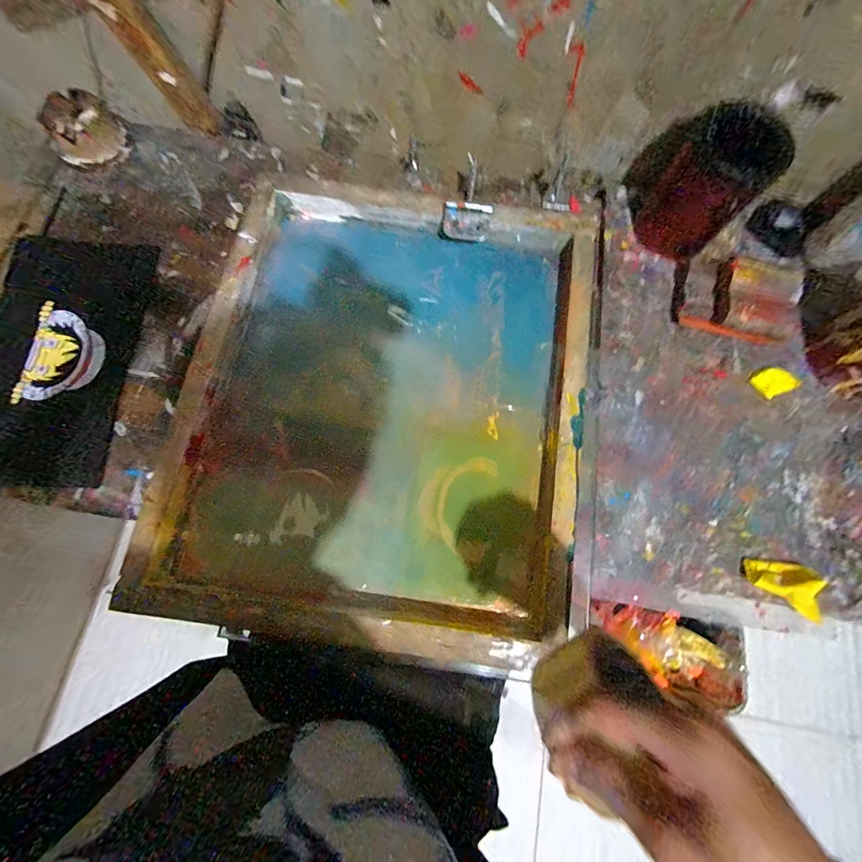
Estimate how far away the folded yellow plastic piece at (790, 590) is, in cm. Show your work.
Edges: (740, 562), (821, 615)
Real size ≈ 10.9 cm
Apparent size = sqrt((821 - 740)^2 + (615 - 562)^2) = 97 px
Focal length ≈ 390 px
Distance = focal length * real size / apparent size = 390 * 10.9 / 97 = 43.8 cm
